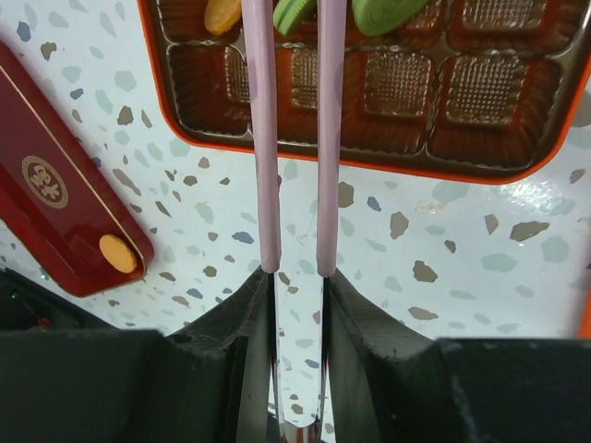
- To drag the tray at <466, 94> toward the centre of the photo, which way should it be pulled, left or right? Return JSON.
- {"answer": "left"}
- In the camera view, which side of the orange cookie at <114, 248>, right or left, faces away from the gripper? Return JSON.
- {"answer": "left"}
